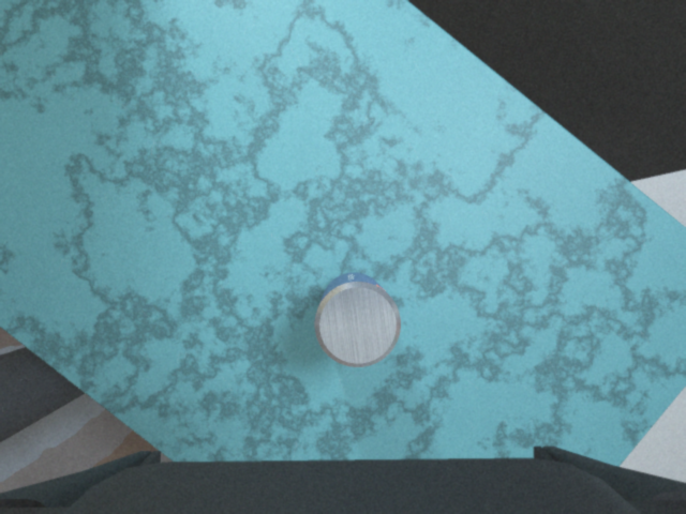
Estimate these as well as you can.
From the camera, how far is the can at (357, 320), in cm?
33.6 cm

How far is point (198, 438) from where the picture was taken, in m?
0.461 m

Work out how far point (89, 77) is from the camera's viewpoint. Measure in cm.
45.1 cm

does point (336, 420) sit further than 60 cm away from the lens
no

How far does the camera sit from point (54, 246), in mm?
456 mm

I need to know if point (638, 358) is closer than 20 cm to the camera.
no

